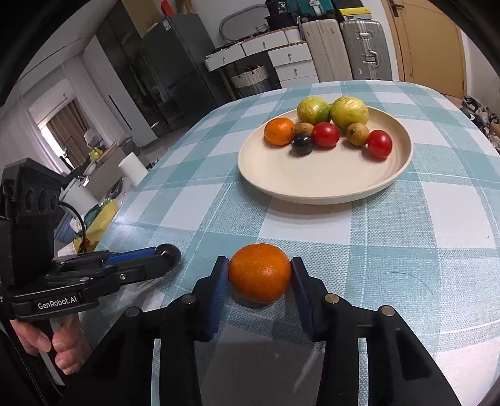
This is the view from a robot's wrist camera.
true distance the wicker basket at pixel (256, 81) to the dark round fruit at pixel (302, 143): 168 cm.
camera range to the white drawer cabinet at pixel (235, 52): 121 cm.
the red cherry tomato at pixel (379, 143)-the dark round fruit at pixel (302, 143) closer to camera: The red cherry tomato.
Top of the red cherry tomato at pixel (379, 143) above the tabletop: 3 cm.
